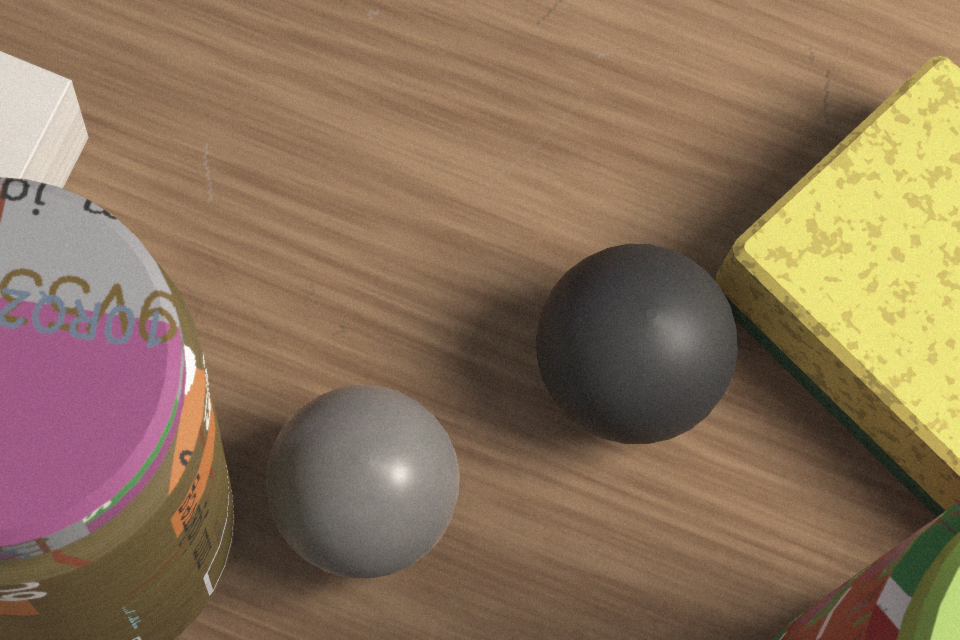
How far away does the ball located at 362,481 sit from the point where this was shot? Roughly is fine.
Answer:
40 cm
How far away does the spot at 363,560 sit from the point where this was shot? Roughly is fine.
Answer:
41 cm
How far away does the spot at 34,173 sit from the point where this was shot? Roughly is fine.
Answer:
43 cm
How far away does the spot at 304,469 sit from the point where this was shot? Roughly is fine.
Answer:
41 cm
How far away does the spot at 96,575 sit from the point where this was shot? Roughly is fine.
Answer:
33 cm
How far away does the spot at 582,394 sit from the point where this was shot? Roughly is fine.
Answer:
42 cm
